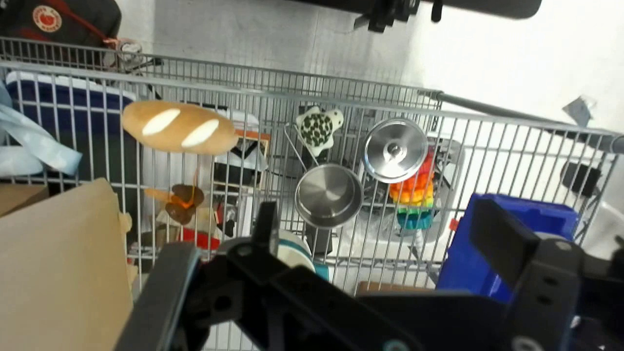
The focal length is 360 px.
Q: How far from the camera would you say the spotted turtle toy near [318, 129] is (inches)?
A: around 19.2 in
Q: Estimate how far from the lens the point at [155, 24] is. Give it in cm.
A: around 108.6 cm
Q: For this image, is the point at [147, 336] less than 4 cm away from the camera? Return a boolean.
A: false
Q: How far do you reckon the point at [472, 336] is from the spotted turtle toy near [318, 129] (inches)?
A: around 16.4 in
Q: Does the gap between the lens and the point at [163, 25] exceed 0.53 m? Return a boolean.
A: true
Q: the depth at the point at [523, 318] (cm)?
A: around 7.8 cm
